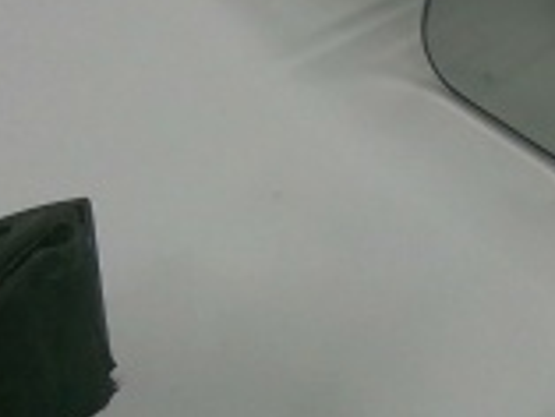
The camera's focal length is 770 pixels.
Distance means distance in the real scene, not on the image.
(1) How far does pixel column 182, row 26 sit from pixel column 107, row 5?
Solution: About 2 centimetres apart.
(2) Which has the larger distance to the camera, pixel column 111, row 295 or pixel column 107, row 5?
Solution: The more distant is pixel column 107, row 5.
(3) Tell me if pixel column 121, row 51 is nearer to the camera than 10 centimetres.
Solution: no
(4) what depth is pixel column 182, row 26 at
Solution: Somewhere near 20 centimetres.
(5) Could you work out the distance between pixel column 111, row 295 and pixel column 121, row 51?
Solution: Somewhere around 7 centimetres.
